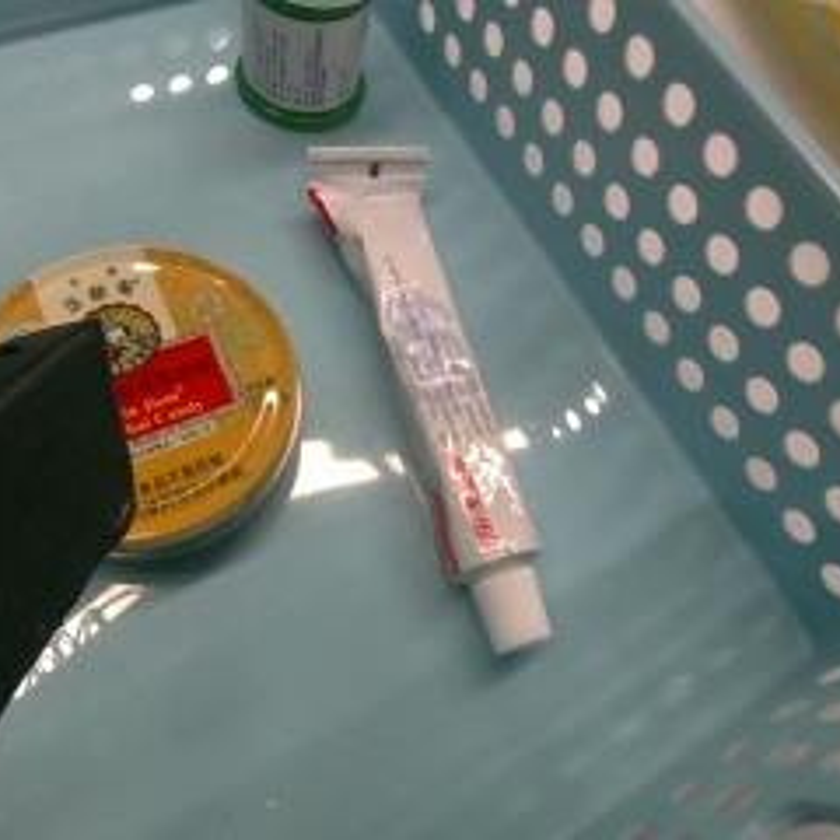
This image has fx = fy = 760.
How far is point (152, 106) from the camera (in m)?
0.222
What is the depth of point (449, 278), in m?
0.216
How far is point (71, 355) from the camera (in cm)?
7.2
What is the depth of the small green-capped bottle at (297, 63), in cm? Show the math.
Actual span ≈ 3.4 cm
Edge pixels: (240, 59), (362, 68)
Apparent span = sqrt((362 - 240)^2 + (68 - 59)^2) = 122 px
Distance from the camera = focal length * actual span / apparent span = 760 * 3.4 / 122 = 21.2 cm
